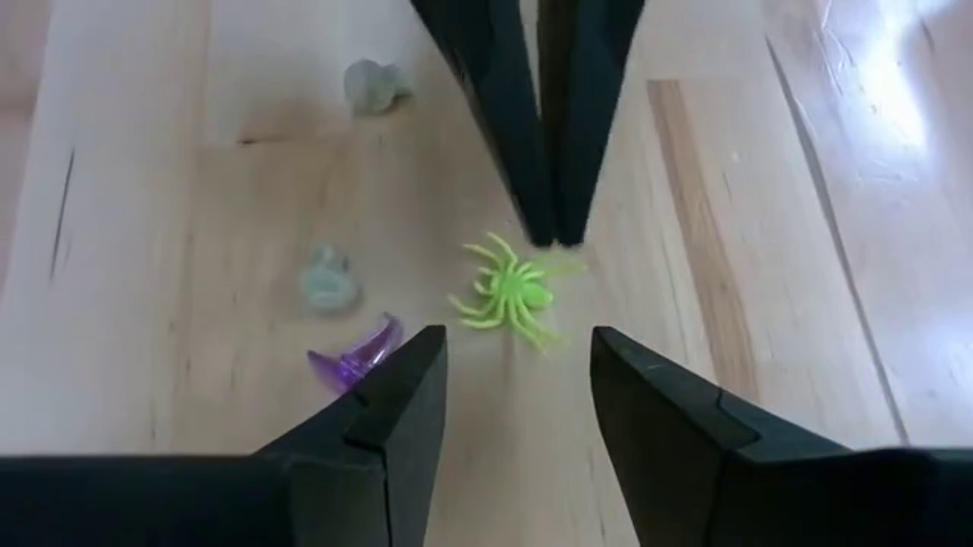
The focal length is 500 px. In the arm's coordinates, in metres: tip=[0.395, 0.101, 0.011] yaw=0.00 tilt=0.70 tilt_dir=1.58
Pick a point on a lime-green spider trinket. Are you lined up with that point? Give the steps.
Lime-green spider trinket: pixel (510, 297)
Spot straight below the gripper: (526, 365)
Gap right in the picture ≈ -0.004 m
Gap up in the picture ≈ 0.017 m
Picture right, in the arm's axes = (cos(yaw), sin(yaw)) = (cos(0.00), sin(0.00)) = (1.000, 0.000)
Picture up, in the arm's axes = (-sin(yaw), cos(yaw)) = (0.000, 1.000)
Move = gap right × picture right + gap up × picture up = -0.004 × (1.000, 0.000) + 0.017 × (0.000, 1.000) = (-0.004, 0.017) m
Goal = tip + move = (0.395, 0.101) + (-0.004, 0.017) = (0.391, 0.118) m
Distance to move = √((-0.004)² + 0.017²) = 0.017 m
Lined up (within 0.02 m)? 0.017 < 0.02, so yes
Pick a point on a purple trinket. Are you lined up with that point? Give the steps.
Purple trinket: pixel (358, 360)
Spot straight below the gripper: (526, 365)
Gap right in the picture ≈ -0.041 m
Gap up in the picture ≈ 0.000 m
Picture right, in the arm's axes = (cos(yaw), sin(yaw)) = (cos(0.00), sin(0.00)) = (1.000, 0.000)
Picture up, in the arm's axes = (-sin(yaw), cos(yaw)) = (0.000, 1.000)
Move = gap right × picture right + gap up × picture up = -0.041 × (1.000, 0.000) + 0.000 × (0.000, 1.000) = (-0.041, 0.000) m
Goal = tip + move = (0.395, 0.101) + (-0.041, 0.000) = (0.354, 0.101) m
Distance to move = √((-0.041)² + 0.000²) = 0.041 m
Lined up (within 0.02 m)? 0.041 ≥ 0.02, so no
